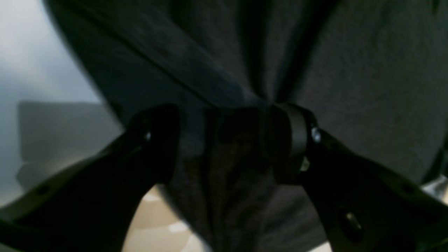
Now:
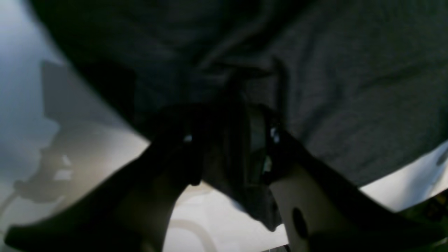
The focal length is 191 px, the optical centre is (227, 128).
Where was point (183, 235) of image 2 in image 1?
out of view
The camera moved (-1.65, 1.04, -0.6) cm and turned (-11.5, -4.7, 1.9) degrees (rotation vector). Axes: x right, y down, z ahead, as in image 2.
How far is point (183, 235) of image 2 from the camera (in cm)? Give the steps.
Match in image 1: out of view, so can't triangulate
Depth by eye ≈ 18.2 cm
